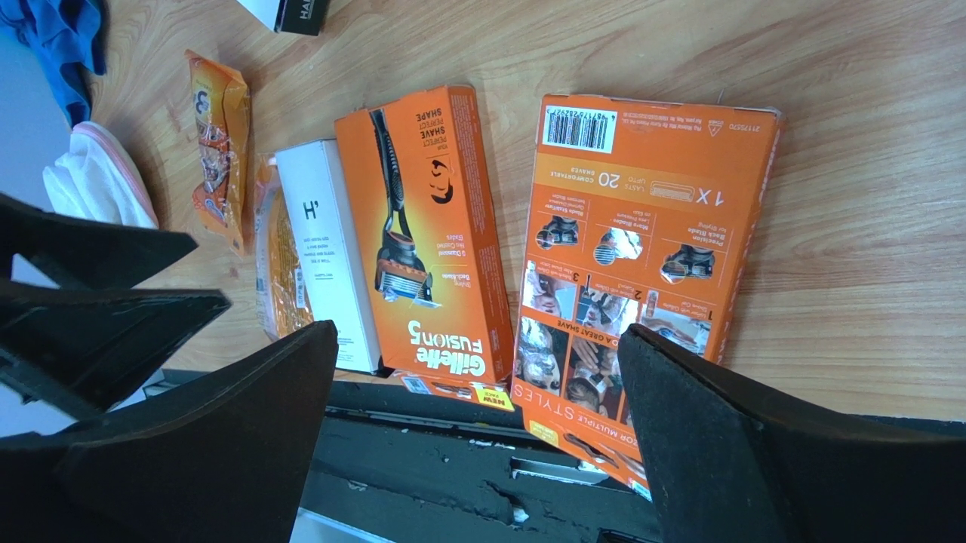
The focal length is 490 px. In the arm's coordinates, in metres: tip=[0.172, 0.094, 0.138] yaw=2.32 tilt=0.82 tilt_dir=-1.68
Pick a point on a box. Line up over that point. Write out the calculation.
Box: pixel (652, 168)
Going straight down, the gripper lands at: (604, 251)
Offset right in the image ≈ 0.019 m
Offset up in the image ≈ 0.040 m
Image right, in the arm's axes = (cos(yaw), sin(yaw)) = (cos(2.32), sin(2.32)) = (-0.681, 0.732)
Image up, in the arm's axes = (-sin(yaw), cos(yaw)) = (-0.732, -0.681)
Move = offset right × image right + offset up × image up = 0.019 × (-0.681, 0.732) + 0.040 × (-0.732, -0.681) = (-0.042, -0.013) m
Target = tip + move = (0.172, 0.094) + (-0.042, -0.013) = (0.130, 0.081) m
Length of the move = √((-0.042)² + (-0.013)²) = 0.044 m
Lined up to begin with (within 0.02 m)? 0.044 ≥ 0.02, so no
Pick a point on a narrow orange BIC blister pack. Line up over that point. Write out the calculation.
Narrow orange BIC blister pack: pixel (219, 89)
Going straight down, the gripper lands at: (604, 251)
Offset right in the image ≈ -0.323 m
Offset up in the image ≈ 0.089 m
Image right, in the arm's axes = (cos(yaw), sin(yaw)) = (cos(2.32), sin(2.32)) = (-0.681, 0.732)
Image up, in the arm's axes = (-sin(yaw), cos(yaw)) = (-0.732, -0.681)
Move = offset right × image right + offset up × image up = -0.323 × (-0.681, 0.732) + 0.089 × (-0.732, -0.681) = (0.155, -0.297) m
Target = tip + move = (0.172, 0.094) + (0.155, -0.297) = (0.327, -0.203) m
Length of the move = √(0.155² + (-0.297)²) = 0.335 m
Lined up to begin with (within 0.02 m)? 0.335 ≥ 0.02, so no
